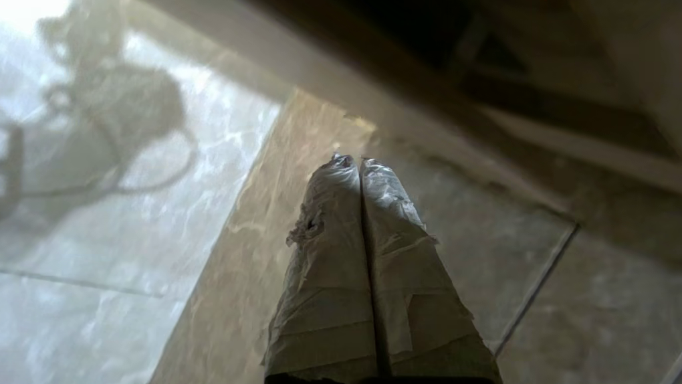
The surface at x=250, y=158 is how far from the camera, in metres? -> 0.644 metres
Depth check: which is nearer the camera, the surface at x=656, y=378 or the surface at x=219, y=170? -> the surface at x=656, y=378
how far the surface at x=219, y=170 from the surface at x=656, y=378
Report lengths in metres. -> 0.549 metres
